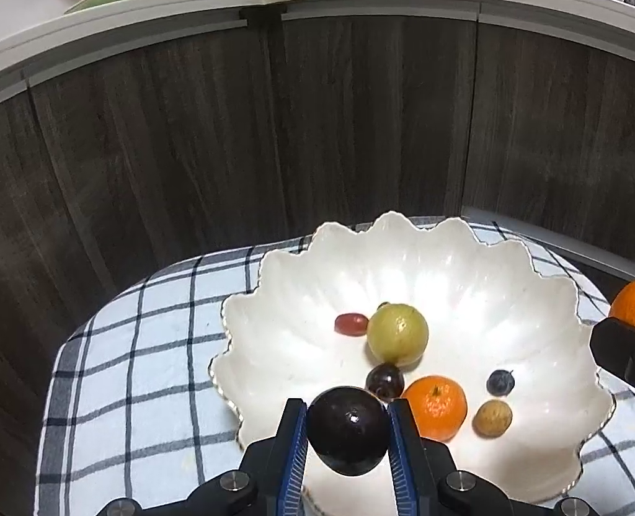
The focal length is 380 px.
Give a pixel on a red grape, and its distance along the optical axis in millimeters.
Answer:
(351, 323), 316 millimeters

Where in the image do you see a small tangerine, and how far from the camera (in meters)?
(436,407), 0.220 meters

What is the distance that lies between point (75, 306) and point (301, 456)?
0.503 m

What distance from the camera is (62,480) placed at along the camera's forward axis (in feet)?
0.698

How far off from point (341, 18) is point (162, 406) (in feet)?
1.961

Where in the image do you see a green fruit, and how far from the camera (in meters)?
(396, 333), 0.266 meters

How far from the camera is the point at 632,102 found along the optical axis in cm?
35.0

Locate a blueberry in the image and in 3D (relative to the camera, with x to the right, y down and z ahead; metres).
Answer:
(500,382), at (0.137, 0.090, 0.250)

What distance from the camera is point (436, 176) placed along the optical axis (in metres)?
0.603

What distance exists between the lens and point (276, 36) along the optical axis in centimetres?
61.9

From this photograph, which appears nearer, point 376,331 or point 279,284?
point 376,331

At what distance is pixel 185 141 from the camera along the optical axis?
1.860 ft

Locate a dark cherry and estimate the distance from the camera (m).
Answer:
[386, 380], 0.254 m

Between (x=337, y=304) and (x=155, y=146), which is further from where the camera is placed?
(x=155, y=146)

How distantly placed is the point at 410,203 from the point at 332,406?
1.964 ft

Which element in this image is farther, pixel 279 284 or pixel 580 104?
pixel 580 104

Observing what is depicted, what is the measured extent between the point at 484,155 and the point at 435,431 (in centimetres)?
45.7

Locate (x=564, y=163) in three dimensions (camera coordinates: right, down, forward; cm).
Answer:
(35.5, -15.2, 46.2)

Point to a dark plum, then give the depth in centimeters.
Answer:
[347, 429], 9.8 centimeters

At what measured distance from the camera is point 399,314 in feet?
0.892

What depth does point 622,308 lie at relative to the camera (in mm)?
103

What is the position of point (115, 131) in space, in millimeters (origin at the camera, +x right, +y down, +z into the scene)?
(-279, -183, 456)

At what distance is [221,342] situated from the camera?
1.093ft
